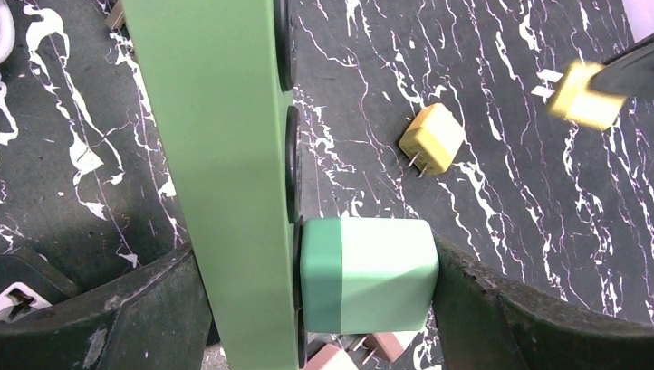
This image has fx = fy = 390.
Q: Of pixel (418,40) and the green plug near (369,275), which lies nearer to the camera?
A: the green plug near (369,275)
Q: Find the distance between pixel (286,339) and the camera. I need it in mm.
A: Somewhere near 131 mm.
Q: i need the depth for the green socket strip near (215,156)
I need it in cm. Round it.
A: Maybe 9 cm.
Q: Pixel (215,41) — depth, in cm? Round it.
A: I'd estimate 8 cm.
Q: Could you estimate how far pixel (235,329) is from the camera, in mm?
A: 129 mm.
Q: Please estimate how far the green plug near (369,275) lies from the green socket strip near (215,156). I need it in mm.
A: I get 61 mm.
